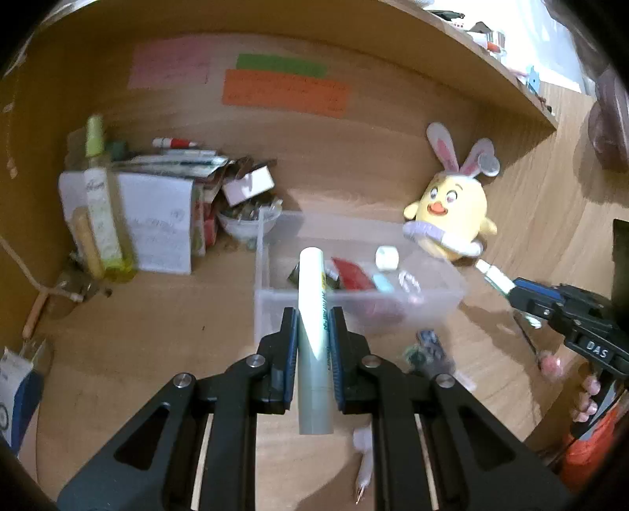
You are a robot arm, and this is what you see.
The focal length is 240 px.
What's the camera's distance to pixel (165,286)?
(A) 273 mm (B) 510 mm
A
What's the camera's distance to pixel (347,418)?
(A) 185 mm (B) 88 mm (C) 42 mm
A
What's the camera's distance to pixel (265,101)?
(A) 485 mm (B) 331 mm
B
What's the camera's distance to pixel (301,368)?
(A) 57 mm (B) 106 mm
B
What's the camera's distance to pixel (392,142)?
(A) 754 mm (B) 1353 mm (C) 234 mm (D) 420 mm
D
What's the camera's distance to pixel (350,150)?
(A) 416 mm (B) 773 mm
A
